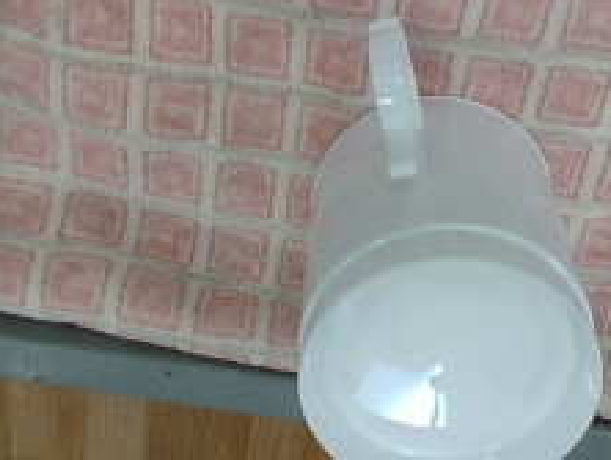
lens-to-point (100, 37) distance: 23.7 cm
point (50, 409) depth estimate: 43.1 cm
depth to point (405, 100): 19.3 cm
